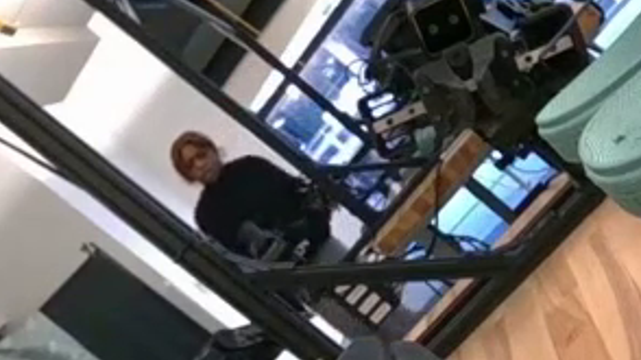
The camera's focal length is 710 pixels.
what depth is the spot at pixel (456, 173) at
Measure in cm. It's roughly 181cm from the lens.
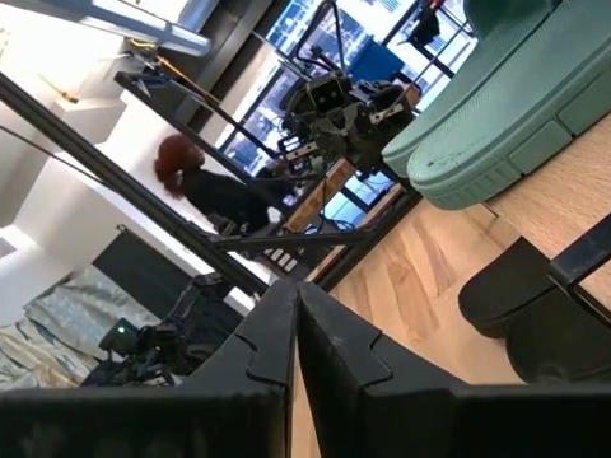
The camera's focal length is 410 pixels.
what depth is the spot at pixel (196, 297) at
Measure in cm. It's roughly 102cm from the lens.
